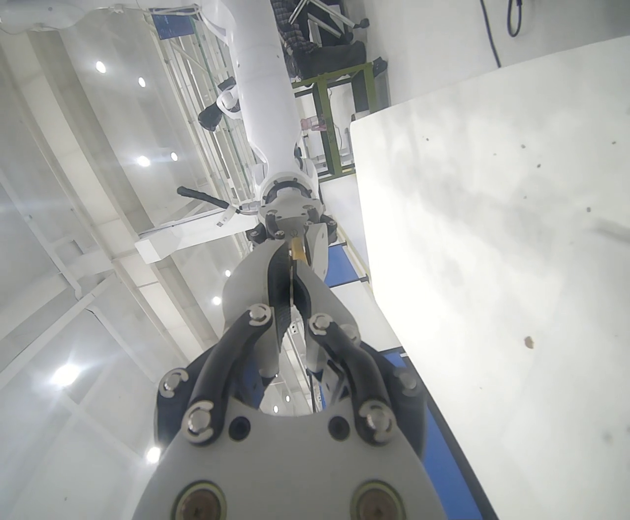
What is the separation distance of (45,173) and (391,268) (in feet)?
13.271

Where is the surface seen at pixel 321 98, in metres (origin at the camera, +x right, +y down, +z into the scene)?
(0.161, -1.130, 1.587)

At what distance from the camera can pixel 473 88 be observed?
209 mm

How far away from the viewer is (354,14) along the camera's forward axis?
161.6 cm

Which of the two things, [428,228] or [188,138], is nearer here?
[428,228]

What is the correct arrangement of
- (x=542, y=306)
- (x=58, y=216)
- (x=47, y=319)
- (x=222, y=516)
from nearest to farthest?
(x=222, y=516) < (x=542, y=306) < (x=47, y=319) < (x=58, y=216)

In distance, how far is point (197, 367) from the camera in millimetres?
79

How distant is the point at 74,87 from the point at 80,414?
4041 mm

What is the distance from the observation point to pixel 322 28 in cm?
168.5

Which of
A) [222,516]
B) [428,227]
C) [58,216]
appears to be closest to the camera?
[222,516]

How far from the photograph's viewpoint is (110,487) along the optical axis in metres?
2.298

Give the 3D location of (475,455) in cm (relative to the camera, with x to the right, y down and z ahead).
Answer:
(29.9, 32.3, 36.3)

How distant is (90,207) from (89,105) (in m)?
1.463

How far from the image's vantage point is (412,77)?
120.8 cm

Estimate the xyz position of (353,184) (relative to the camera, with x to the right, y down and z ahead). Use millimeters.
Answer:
(783, -1092, 3288)

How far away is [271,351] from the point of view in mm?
94

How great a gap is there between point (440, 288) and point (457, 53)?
109.3 cm

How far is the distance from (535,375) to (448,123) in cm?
28.2

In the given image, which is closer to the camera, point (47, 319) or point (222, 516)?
point (222, 516)

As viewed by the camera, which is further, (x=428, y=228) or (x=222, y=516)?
(x=428, y=228)

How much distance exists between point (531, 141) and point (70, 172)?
13.781ft

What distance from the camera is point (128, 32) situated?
3.510 meters

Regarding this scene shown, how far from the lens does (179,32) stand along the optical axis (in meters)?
3.911
